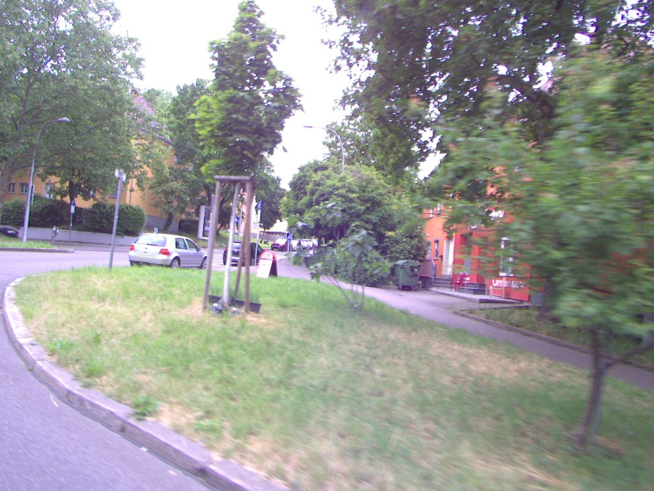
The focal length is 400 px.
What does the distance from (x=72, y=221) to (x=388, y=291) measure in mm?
33855

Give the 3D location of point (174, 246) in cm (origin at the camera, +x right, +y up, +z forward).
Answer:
(-572, -3, 1511)

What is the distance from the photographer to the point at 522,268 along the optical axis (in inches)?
123

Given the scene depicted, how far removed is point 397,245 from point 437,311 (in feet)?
28.5

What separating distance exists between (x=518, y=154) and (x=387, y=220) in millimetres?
18035

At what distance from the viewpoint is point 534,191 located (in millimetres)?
4061

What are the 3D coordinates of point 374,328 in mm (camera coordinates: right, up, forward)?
(872, -1482, 7441)

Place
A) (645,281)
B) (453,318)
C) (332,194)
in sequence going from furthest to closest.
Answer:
1. (332,194)
2. (453,318)
3. (645,281)

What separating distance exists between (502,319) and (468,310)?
128 cm

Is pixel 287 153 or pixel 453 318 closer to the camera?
pixel 287 153

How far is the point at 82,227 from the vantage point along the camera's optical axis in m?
37.6

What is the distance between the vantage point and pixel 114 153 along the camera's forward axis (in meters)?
24.9

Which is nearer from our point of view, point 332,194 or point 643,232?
point 643,232

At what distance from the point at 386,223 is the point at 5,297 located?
16.8 meters

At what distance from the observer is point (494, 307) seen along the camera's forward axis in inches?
473

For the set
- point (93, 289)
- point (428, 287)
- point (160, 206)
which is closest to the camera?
point (93, 289)

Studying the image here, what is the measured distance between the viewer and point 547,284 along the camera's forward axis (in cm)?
321

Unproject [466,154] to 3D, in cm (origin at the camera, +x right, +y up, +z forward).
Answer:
(112, 70, 326)

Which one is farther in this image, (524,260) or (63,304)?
(63,304)

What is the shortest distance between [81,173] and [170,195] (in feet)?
36.4

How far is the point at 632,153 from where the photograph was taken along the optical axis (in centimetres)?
271

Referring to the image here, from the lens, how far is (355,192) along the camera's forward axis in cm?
2033

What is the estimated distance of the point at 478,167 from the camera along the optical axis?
3747mm
